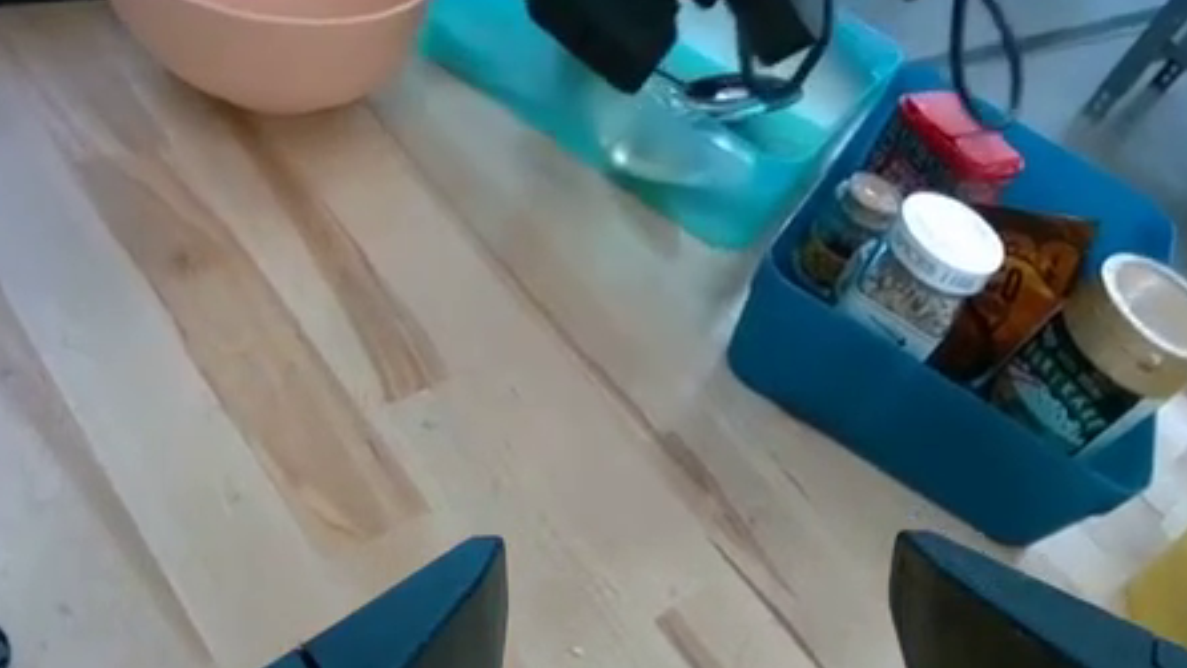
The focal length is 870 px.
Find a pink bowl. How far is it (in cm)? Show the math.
Location: (283, 35)
Opposite edges: (134, 37), (413, 37)
Size in pixels = 413 - 134 = 279 px
Real size ≈ 11.5 cm
Distance = focal length × real size / size in pixels = 870 × 11.5 / 279 = 35.9 cm
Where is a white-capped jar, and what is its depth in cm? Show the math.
Location: (922, 267)
Opposite edges: (876, 328), (969, 209)
Size in pixels = √((969 - 876)² + (328 - 209)²) = 151 px
Real size ≈ 6.0 cm
Distance = focal length × real size / size in pixels = 870 × 6.0 / 151 = 34.6 cm
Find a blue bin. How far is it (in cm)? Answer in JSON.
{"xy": [911, 421], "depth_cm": 37.4}
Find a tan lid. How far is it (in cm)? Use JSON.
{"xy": [1148, 328], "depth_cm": 35.0}
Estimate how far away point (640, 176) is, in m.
0.462
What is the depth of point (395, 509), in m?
0.317
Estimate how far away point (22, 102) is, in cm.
37.5
